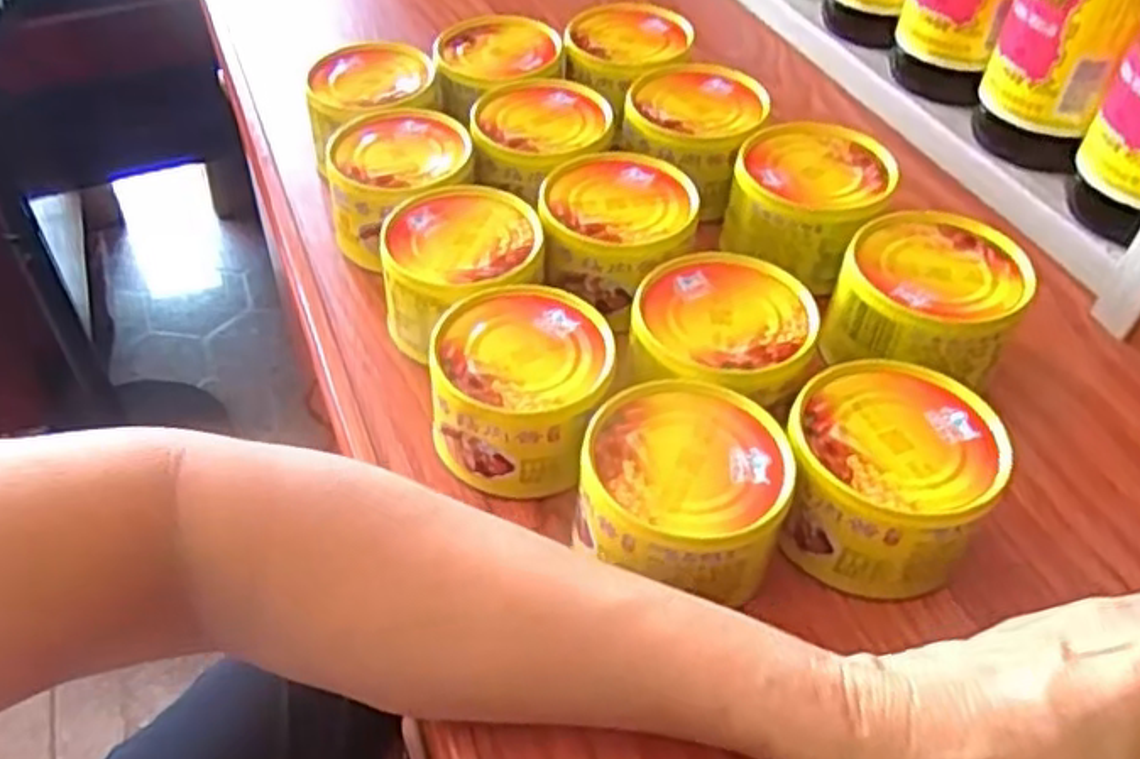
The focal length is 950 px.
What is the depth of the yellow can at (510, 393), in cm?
37.9
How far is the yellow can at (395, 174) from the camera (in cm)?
47.6
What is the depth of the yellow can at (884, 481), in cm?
34.3
